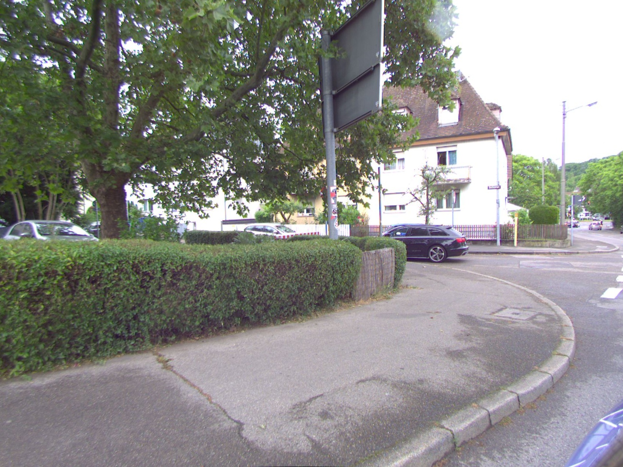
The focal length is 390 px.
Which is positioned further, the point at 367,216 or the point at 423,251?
the point at 367,216

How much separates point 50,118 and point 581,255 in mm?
20120

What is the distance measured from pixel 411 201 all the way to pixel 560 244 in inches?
372

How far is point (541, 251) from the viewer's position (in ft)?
62.3

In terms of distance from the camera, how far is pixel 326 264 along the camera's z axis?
5.58 metres

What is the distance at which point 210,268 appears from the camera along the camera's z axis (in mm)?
4239

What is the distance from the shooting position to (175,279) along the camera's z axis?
422cm

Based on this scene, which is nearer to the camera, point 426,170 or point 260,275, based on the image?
point 260,275

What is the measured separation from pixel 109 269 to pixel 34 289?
588 millimetres

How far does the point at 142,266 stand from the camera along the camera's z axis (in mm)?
3761

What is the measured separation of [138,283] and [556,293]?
8.79 metres

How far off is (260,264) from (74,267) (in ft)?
6.60

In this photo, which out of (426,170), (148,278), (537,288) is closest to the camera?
(148,278)

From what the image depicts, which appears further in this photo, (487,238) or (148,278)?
(487,238)

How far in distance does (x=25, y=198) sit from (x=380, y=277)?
21.1 metres

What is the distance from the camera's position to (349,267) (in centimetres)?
619

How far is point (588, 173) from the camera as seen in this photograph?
263ft

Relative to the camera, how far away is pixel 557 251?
19042mm

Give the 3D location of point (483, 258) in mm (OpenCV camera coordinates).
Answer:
(6897, 991, 15743)

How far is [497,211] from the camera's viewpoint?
981 inches

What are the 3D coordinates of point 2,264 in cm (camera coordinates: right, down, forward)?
(-255, 24, 313)

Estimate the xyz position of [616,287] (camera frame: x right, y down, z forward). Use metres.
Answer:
(7.12, 1.21, 9.25)

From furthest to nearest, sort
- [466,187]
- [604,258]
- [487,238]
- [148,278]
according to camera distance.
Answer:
[466,187] > [487,238] > [604,258] > [148,278]
